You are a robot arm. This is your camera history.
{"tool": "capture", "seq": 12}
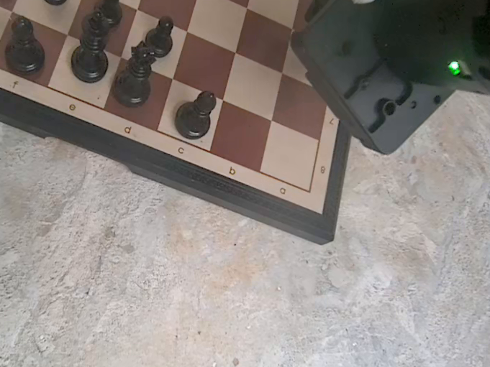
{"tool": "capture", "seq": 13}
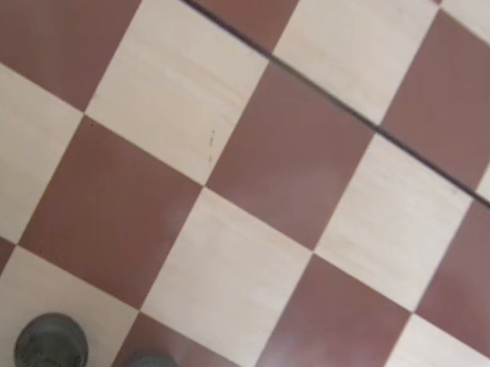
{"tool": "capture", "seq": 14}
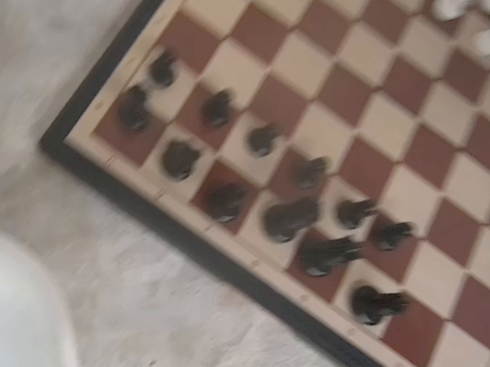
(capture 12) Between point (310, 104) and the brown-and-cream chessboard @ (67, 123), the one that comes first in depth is the brown-and-cream chessboard @ (67, 123).
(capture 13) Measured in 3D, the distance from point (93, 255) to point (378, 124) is 75 millimeters.
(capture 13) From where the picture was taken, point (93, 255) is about 105 millimeters away.
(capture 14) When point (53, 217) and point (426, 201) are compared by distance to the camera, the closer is point (53, 217).
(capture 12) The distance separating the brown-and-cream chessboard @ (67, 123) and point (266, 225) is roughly 127 millimeters.
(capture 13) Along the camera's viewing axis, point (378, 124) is 125 millimeters out.
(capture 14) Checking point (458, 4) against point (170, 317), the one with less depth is point (170, 317).
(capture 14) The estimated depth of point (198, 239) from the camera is 255 millimeters.
